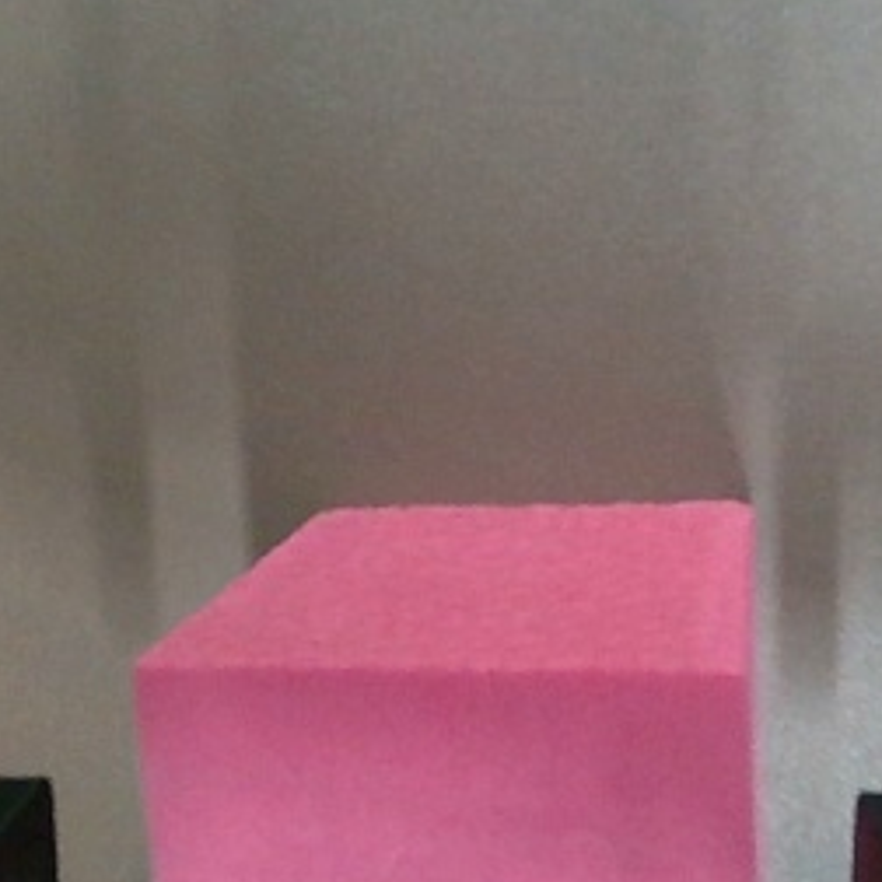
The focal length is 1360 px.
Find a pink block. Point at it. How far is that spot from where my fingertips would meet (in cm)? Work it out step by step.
Where the fingertips would meet: at (457, 860), depth ≈ 16.4 cm
Pink block: at (449, 736), depth ≈ 12.0 cm
Ahead = object depth − fingertip depth = 12.0 − 16.4 = -4.4 cm
Right of the fingertips ≈ 0.2 cm
Down from the fingertips ≈ -2.8 cm
Straight-line distance = √(ahead² + right² + down²) = √((-4.4)² + 0.2² + (-2.8)²) = 5.2 cm
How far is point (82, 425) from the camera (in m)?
0.193
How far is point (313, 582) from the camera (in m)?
0.152
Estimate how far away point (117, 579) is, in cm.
19.5
